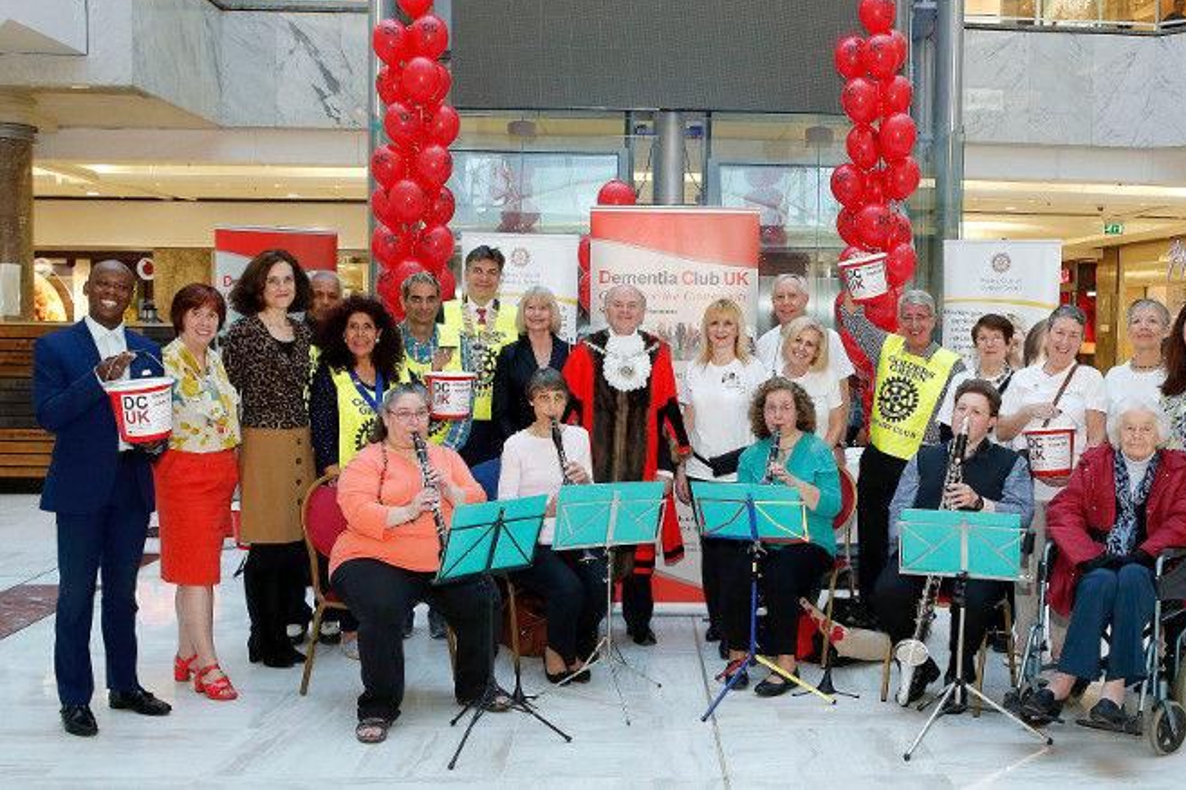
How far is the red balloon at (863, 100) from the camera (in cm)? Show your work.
Edge pixels: (860, 77), (860, 124)
Physical span ≈ 28.8 cm
Apparent span = 124 - 77 = 47 px
Focal length ≈ 1180 px
Distance = focal length · physical span / apparent span = 1180 · 28.8 / 47 = 723.1 cm
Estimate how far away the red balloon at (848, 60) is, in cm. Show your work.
Edge pixels: (849, 35), (849, 80)
Physical span ≈ 28.1 cm
Apparent span = 80 - 35 = 45 px
Distance = focal length · physical span / apparent span = 1180 · 28.1 / 45 = 736.8 cm
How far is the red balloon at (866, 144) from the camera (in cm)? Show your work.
Edge pixels: (864, 124), (864, 170)
Physical span ≈ 29.2 cm
Apparent span = 170 - 124 = 46 px
Distance = focal length · physical span / apparent span = 1180 · 29.2 / 46 = 749.0 cm
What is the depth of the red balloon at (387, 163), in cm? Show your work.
Edge pixels: (388, 143), (388, 187)
Physical span ≈ 26.3 cm
Apparent span = 187 - 143 = 44 px
Distance = focal length · physical span / apparent span = 1180 · 26.3 / 44 = 705.3 cm
